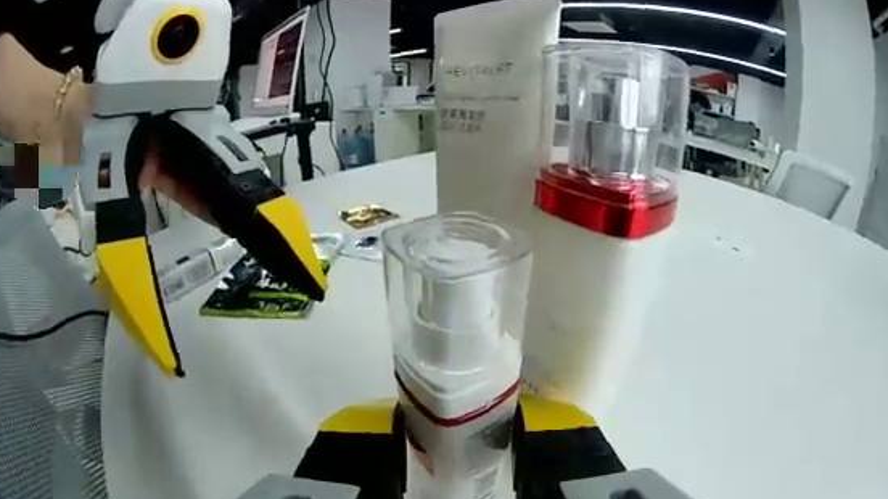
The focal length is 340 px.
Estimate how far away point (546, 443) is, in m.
0.08
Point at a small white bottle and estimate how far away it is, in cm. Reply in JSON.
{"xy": [456, 266], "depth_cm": 6.3}
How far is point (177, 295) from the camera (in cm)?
25.0
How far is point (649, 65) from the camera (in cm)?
6.7
